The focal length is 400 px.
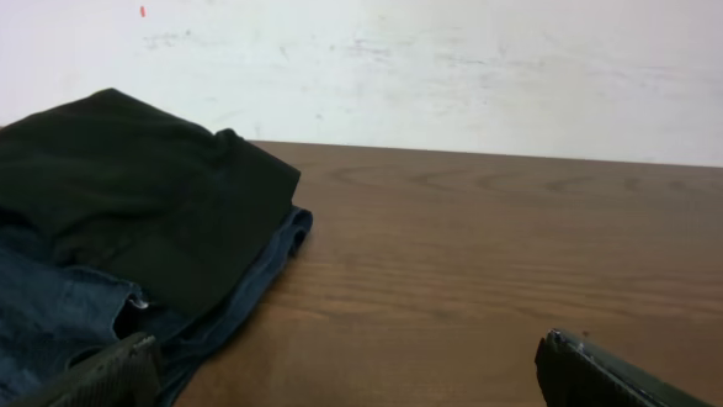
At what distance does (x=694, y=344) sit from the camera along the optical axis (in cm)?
34.0

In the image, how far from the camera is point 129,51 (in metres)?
0.522

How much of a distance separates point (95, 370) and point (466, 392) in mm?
258

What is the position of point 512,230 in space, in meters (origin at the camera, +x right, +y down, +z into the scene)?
(0.175, 0.031, 0.466)

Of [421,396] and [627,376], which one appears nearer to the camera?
[627,376]

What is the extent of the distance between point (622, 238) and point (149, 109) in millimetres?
528

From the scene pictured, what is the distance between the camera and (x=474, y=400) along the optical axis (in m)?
0.272

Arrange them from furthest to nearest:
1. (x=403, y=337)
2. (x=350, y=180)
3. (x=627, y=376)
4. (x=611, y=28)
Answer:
(x=611, y=28)
(x=350, y=180)
(x=403, y=337)
(x=627, y=376)

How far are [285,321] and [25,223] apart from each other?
180 millimetres

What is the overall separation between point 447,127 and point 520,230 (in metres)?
0.224

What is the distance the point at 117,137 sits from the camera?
0.301m

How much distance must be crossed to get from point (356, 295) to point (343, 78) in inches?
13.49

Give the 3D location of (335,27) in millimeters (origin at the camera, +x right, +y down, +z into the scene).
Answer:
(-35, -234, 535)

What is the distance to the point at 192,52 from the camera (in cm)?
53.1

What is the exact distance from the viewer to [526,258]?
1.382 ft

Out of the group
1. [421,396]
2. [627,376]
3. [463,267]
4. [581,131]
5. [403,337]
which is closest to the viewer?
[627,376]

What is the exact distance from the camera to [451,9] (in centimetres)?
53.9

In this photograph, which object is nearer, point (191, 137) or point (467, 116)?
point (191, 137)

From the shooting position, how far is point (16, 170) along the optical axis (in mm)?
242

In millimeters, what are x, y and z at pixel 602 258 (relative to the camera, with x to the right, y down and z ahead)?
(262, 60, 437)

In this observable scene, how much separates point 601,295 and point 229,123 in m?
0.513

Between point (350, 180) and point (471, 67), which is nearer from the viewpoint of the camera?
point (350, 180)

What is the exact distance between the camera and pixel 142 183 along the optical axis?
0.905 feet
